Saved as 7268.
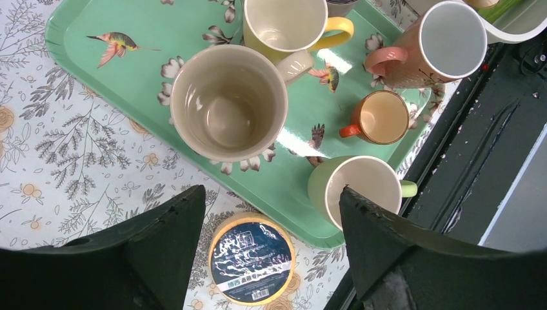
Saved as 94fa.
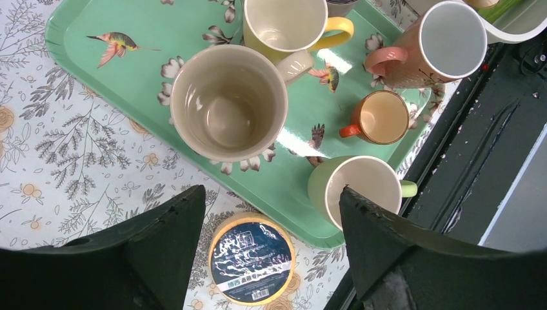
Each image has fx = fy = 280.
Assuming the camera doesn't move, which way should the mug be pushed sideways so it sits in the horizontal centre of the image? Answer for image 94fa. left
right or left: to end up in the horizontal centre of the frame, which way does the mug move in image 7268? left
